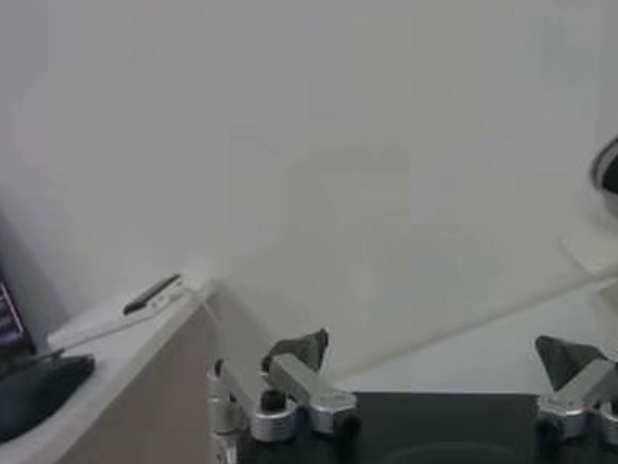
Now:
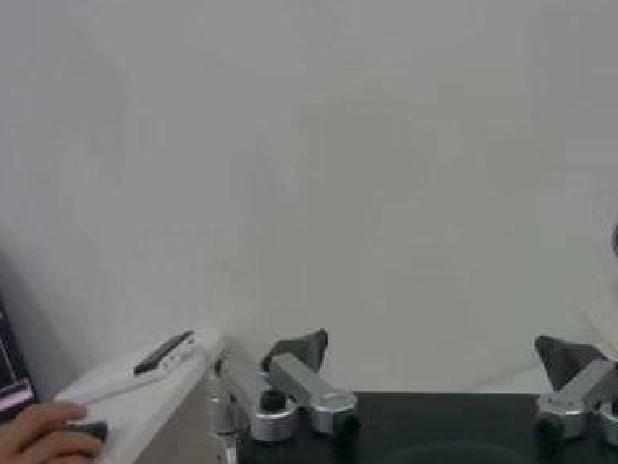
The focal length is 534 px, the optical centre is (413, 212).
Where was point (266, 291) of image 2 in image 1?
[252, 236]
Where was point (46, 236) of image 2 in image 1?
[31, 181]
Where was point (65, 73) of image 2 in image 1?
[44, 12]
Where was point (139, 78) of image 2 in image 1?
[120, 18]
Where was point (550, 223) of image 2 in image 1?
[535, 168]
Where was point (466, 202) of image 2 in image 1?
[451, 147]
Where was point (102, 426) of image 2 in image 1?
[90, 358]
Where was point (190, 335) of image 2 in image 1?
[177, 278]
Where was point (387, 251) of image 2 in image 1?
[373, 195]
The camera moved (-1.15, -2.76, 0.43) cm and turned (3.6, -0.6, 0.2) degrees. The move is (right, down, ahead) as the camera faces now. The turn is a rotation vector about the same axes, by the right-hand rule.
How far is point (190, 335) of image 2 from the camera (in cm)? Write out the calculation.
Match in image 1: (177, 278)
Lens distortion: small
With the camera's turn undone = (177, 278) rotated by (-3.6, 0.6, -0.2) degrees = (182, 313)
Parallax in y = 313 - 335 = -22 px
Pixels from centre = 313 - 212 = 101 px
Depth = (focal length · move down - pixels from centre · move ahead) / parallax = (534 · (-2.76) - 101 · 0.43) / (-22) = (-1473.84 - 43.43) / (-22) = -1517.27 / (-22) = 69.0 cm
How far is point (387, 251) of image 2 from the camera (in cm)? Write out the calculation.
Match in image 1: (373, 195)
Lens distortion: small
With the camera's turn undone = (373, 195) rotated by (-3.6, 0.6, -0.2) degrees = (379, 229)
Parallax in y = 229 - 251 = -22 px
Pixels from centre = 229 - 212 = 17 px
Depth = (focal length · move down - pixels from centre · move ahead) / parallax = (534 · (-2.76) - 17 · 0.43) / (-22) = (-1473.84 - 7.31) / (-22) = -1481.15 / (-22) = 67.3 cm
